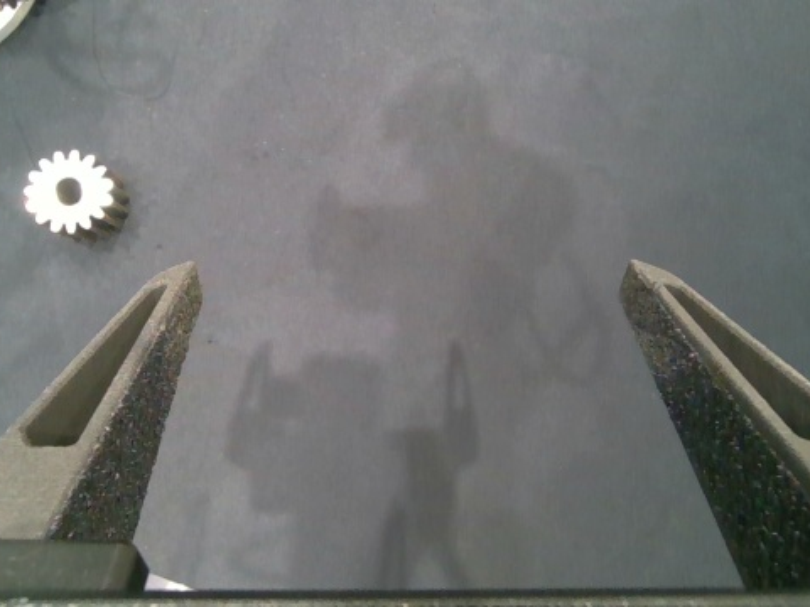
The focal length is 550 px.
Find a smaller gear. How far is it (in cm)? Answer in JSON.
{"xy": [76, 199], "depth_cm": 27.9}
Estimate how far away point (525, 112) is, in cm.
31.3
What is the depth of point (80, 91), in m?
0.30
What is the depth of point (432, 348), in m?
0.30
